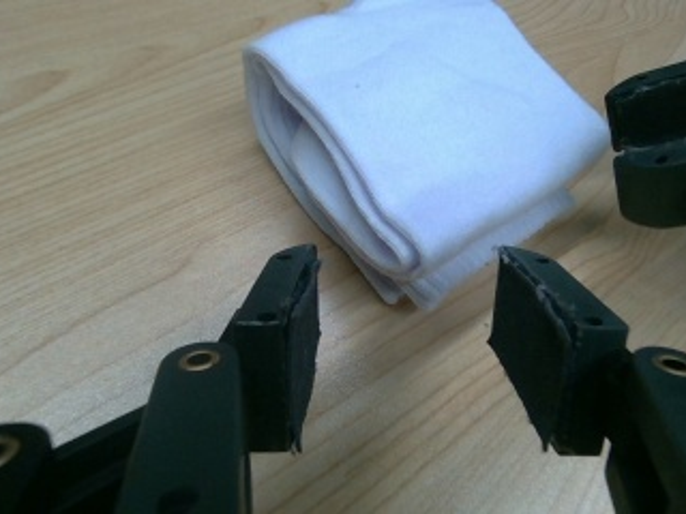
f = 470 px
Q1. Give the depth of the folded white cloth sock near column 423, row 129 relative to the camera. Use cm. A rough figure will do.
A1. Roughly 13 cm.

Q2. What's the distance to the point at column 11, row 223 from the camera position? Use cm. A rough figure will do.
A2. Roughly 14 cm.

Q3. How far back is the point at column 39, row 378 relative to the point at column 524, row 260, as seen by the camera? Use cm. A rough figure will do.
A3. Roughly 3 cm.

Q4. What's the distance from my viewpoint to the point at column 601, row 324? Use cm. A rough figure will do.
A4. Roughly 7 cm.

